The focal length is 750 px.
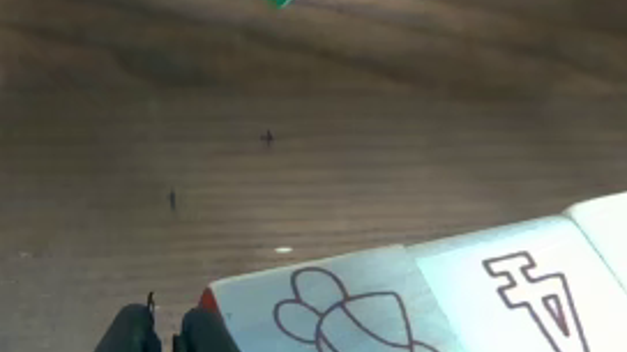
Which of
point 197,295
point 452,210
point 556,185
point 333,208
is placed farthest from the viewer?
point 556,185

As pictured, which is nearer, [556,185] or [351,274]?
[351,274]

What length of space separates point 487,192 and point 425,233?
3.1 centimetres

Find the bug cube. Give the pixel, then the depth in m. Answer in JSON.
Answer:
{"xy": [340, 348], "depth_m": 0.099}

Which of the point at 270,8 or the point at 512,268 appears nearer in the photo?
the point at 512,268

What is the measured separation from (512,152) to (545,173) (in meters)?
0.015

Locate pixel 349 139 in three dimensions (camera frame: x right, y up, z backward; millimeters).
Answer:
(11, 13, -255)

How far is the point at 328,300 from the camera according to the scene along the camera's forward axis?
102mm

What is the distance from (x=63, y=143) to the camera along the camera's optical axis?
0.211m

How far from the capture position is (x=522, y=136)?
0.946 ft

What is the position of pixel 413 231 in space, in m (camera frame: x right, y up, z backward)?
(0.031, -0.017, -0.260)

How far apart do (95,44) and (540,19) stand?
0.176 metres

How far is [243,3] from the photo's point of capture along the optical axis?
0.808 ft

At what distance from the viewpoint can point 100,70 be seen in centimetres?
22.0

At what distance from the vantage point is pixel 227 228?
0.230 meters

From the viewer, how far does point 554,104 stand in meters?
0.299

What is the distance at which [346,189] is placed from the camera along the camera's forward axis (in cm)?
25.1

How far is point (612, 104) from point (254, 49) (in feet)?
0.488
